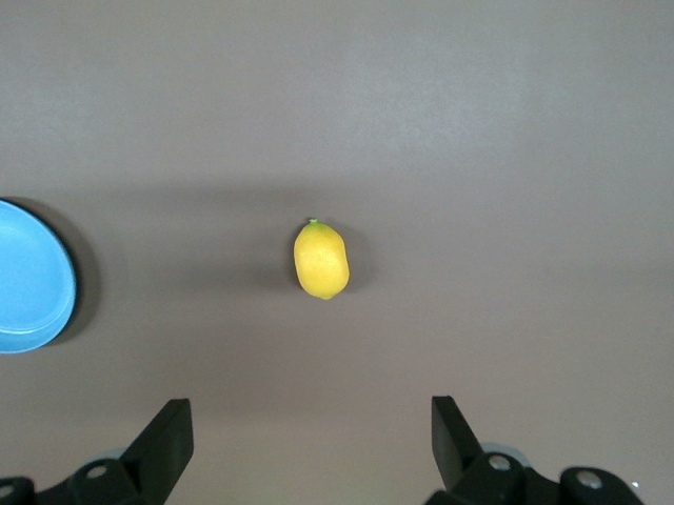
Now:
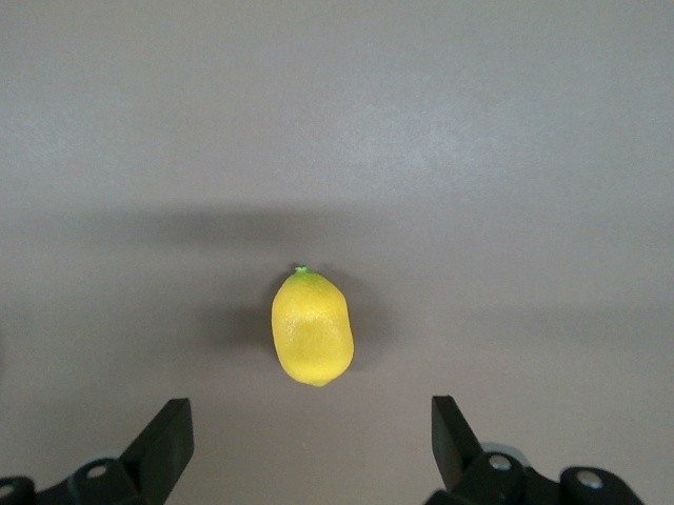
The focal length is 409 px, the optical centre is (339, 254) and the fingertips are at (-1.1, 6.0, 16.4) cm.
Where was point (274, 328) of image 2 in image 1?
[295, 259]
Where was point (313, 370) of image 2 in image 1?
[322, 286]
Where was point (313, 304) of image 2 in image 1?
[322, 243]
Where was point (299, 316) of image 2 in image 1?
[313, 251]
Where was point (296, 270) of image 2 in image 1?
[310, 221]
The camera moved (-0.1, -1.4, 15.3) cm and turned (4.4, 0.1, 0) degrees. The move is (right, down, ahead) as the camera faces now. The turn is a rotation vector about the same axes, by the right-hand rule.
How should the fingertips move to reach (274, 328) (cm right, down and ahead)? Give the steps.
Same point in image 1: (295, 259)
Lens distortion: small
Without the rotation = (295, 259) rotated by (-4.4, -0.1, 0) degrees = (294, 291)
Parallax in y = 291 - 328 = -37 px
Pixels from centre = 291 - 254 = 37 px
Depth = (focal length * move down - pixels from centre * move ahead) / parallax = (409 * (-1.4) - 37 * 15.3) / (-37) = (-572.6 - 566.1) / (-37) = -1138.7 / (-37) = 30.8 cm
Right of the camera = (x - centre x) * depth / focal length = (274 - 339) * 30.8 / 409 = -4.9 cm
Down from the camera = (y - centre y) * depth / focal length = (328 - 254) * 30.8 / 409 = 5.6 cm
From the fingertips = (right, down, depth) - fingertips = (-4.9, 5.6, 30.8) - (-1.1, 6.0, 16.4) = (-3.8, -0.4, 14.4) cm
Would the fingertips close on that exact spot? no
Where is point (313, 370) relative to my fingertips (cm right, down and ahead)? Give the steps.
Same point in image 1: (322, 286)
Lens distortion: small
Without the rotation = (322, 286) rotated by (-4.4, -0.1, 0) degrees = (321, 318)
Parallax in y = 318 - 370 = -52 px
Pixels from centre = 318 - 254 = 64 px
Depth = (focal length * move down - pixels from centre * move ahead) / parallax = (409 * (-1.4) - 64 * 15.3) / (-52) = (-572.6 - 979.2) / (-52) = -1551.8 / (-52) = 29.8 cm
Right of the camera = (x - centre x) * depth / focal length = (313 - 339) * 29.8 / 409 = -1.9 cm
Down from the camera = (y - centre y) * depth / focal length = (370 - 254) * 29.8 / 409 = 8.5 cm
From the fingertips = (right, down, depth) - fingertips = (-1.9, 8.5, 29.8) - (-1.1, 6.0, 16.4) = (-0.8, 2.5, 13.4) cm
Would the fingertips close on that exact spot? no
